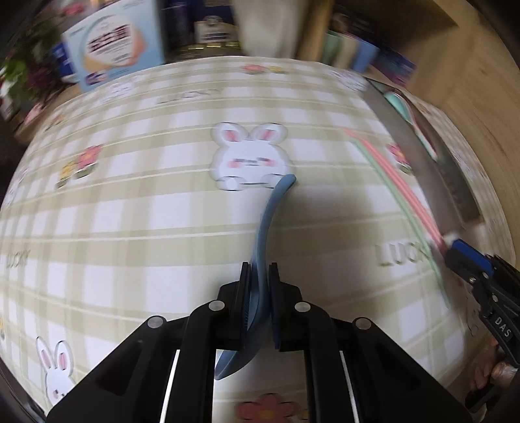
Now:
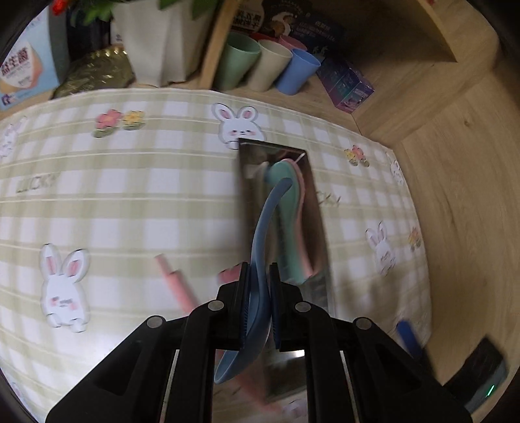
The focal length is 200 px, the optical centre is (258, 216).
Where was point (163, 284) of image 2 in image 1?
[357, 146]
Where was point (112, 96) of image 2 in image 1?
[244, 59]
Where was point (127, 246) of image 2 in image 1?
[319, 122]
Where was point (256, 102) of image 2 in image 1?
[350, 71]
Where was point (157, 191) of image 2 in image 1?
[325, 100]
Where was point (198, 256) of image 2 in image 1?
[371, 134]
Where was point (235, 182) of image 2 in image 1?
[368, 104]
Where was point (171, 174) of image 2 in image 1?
[328, 94]
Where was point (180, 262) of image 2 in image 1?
[362, 135]
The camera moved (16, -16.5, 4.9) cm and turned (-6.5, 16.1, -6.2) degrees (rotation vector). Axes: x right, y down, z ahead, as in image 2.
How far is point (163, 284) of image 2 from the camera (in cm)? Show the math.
Same point in image 1: (357, 146)
Lens distortion: too large to triangulate
Estimated depth ~ 17.3 cm
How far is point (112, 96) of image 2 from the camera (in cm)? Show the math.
Same point in image 1: (244, 59)
Lens distortion: too large to triangulate
Estimated depth ~ 21.0 cm
